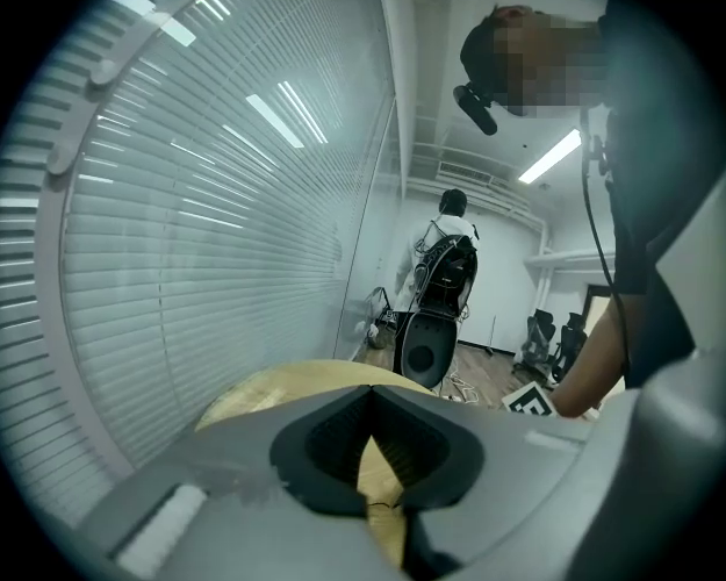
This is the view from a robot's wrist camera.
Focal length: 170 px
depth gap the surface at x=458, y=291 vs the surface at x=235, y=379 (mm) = 599
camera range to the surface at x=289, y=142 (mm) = 342
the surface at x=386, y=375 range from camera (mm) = 513
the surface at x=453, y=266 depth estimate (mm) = 921
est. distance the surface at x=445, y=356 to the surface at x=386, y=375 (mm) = 698
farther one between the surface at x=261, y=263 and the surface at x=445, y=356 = surface at x=445, y=356
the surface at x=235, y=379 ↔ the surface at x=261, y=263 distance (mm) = 308
